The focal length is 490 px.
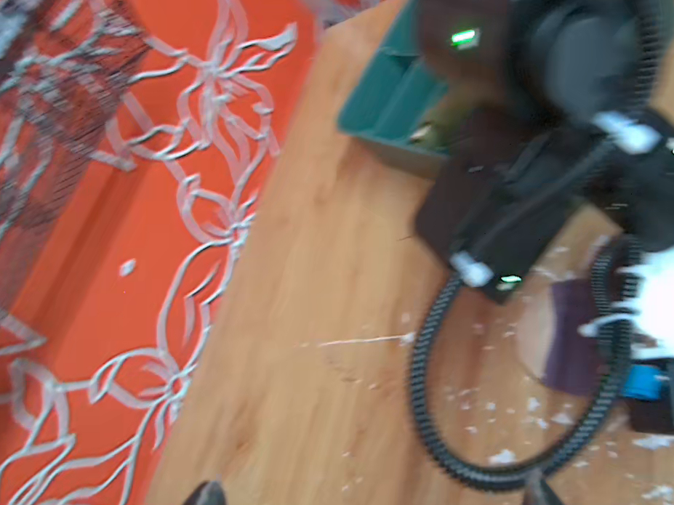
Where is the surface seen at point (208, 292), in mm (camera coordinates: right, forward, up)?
(-195, 776, -55)

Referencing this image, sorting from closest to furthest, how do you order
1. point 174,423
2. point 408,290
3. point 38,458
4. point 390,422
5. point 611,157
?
point 611,157
point 390,422
point 408,290
point 38,458
point 174,423

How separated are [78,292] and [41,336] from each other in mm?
63

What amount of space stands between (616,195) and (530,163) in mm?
56

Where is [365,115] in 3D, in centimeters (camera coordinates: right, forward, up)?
(3.8, 59.4, 15.9)

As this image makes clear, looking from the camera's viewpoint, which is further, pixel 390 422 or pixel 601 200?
pixel 390 422

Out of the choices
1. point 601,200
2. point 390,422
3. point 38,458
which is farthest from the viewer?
point 38,458

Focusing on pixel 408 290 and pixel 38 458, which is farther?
pixel 38 458

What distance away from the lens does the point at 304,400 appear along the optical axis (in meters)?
0.546

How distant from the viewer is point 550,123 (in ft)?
0.682

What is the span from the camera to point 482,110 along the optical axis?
0.246 meters

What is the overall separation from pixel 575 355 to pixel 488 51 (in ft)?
0.847

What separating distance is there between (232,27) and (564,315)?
2.275ft

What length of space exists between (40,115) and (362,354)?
48.1 cm

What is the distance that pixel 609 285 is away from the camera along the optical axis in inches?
10.28

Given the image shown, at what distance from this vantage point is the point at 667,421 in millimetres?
216

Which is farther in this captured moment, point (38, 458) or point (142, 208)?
point (142, 208)

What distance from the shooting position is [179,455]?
0.661 meters

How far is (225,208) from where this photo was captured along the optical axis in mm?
799

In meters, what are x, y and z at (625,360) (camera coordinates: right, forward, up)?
(0.137, 0.224, -0.047)

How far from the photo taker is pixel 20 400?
0.610 meters

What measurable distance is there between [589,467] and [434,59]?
279 millimetres

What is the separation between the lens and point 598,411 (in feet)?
0.720
